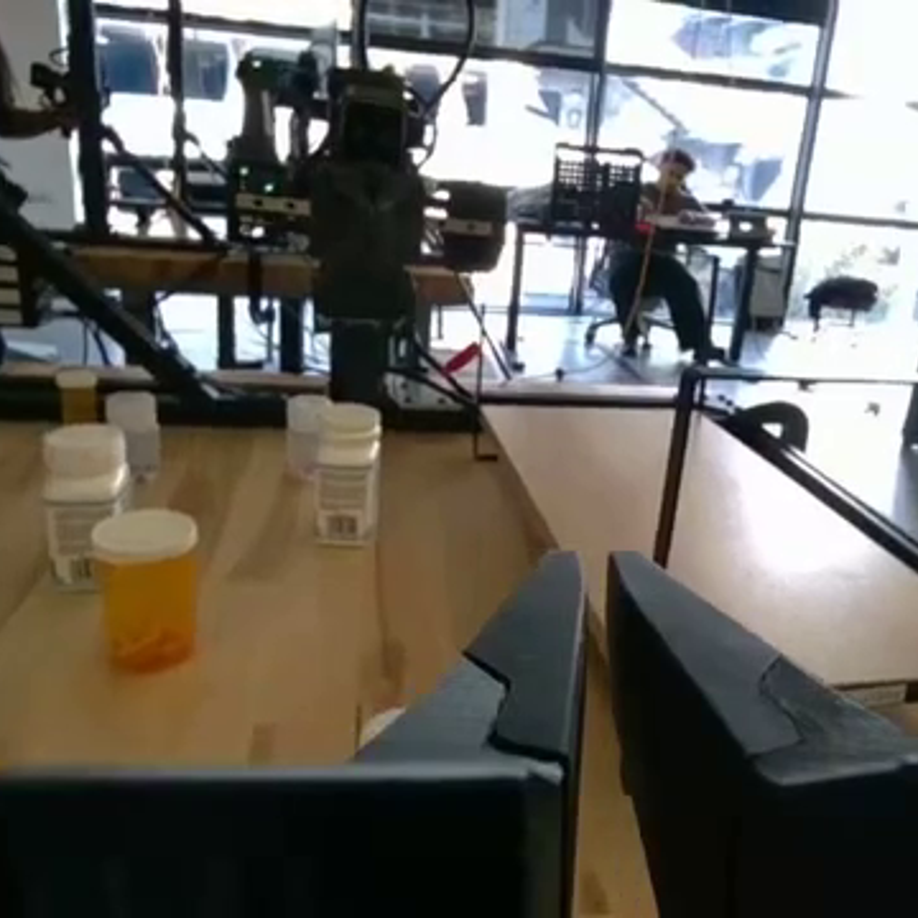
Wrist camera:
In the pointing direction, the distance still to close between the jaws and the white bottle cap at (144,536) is 24.6cm.
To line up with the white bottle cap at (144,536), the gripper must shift left.
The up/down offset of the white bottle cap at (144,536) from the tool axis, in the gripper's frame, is 11.0cm down.
